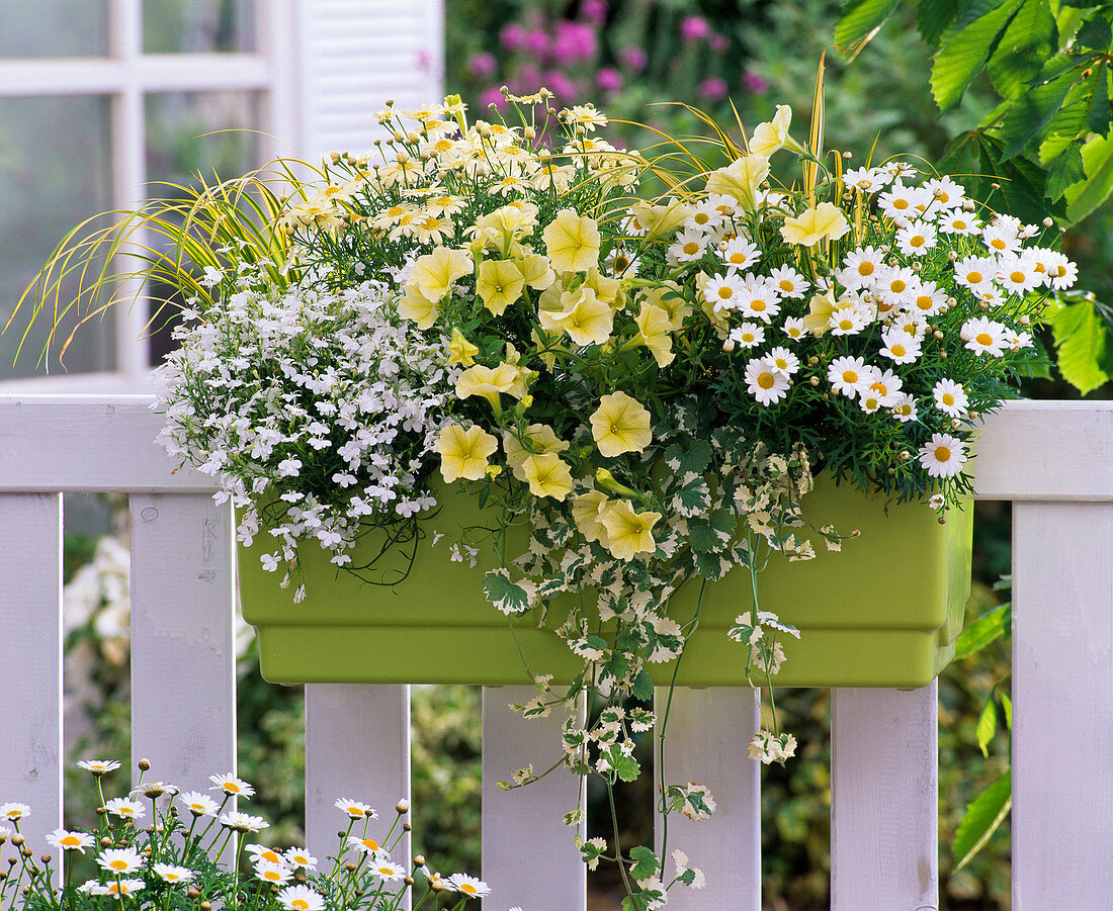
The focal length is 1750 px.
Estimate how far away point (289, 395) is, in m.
1.36
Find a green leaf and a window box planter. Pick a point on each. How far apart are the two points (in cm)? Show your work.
Green leaf: pixel (982, 820), depth ~ 166.7 cm
Window box planter: pixel (479, 644), depth ~ 143.9 cm
Difference across the image ~ 50.9 cm
Depth difference = 166.7 - 143.9 = 22.8 cm
Total distance = sqrt(difference across the image**2 + depth difference**2) = sqrt(50.9**2 + 22.8**2) = 55.8 cm
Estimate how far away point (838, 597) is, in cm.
139.5
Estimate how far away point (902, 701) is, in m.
1.54
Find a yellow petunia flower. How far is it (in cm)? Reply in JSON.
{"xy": [620, 425], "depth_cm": 131.7}
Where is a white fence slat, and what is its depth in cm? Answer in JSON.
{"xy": [182, 636], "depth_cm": 158.2}
